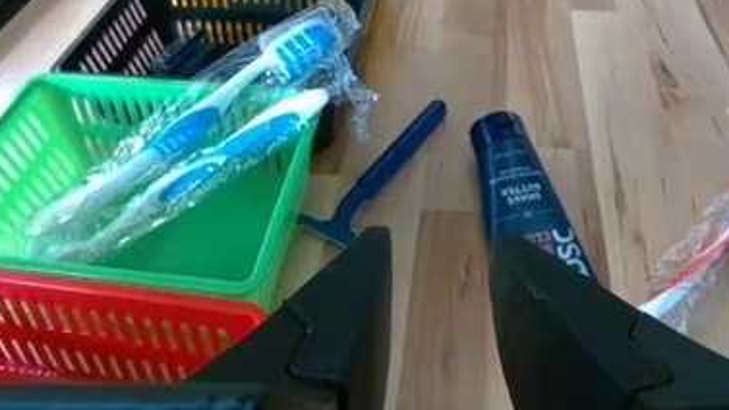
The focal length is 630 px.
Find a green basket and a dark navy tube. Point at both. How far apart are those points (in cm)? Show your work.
Green basket: pixel (215, 252), depth: about 29.5 cm
Dark navy tube: pixel (524, 211), depth: about 28.5 cm
Offset in the image plane: about 14.5 cm
Depth offset = 29.5 - 28.5 = 1.0 cm
Distance = sqrt(offset in the image plane^2 + depth offset^2) = sqrt(14.5^2 + 1.0^2) = 14.5 cm
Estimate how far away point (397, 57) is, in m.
0.41
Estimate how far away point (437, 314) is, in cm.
26.7
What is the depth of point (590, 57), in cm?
39.7
